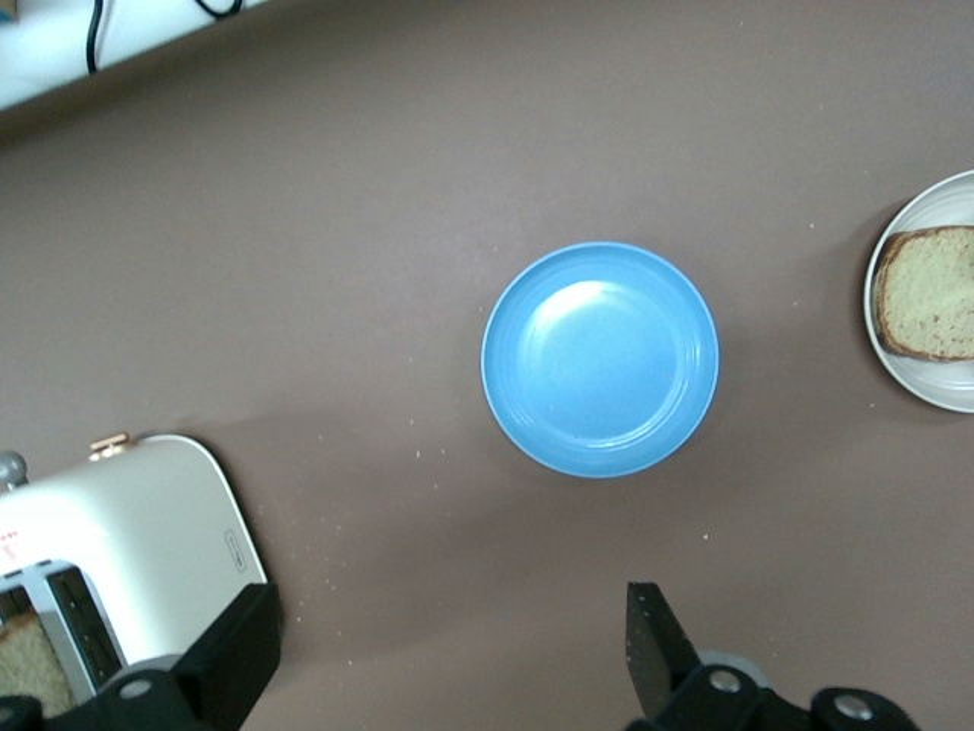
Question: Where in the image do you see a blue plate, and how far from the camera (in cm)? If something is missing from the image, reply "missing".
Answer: (601, 361), 50.9 centimeters

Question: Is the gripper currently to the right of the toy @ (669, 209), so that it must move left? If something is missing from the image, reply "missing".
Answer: missing

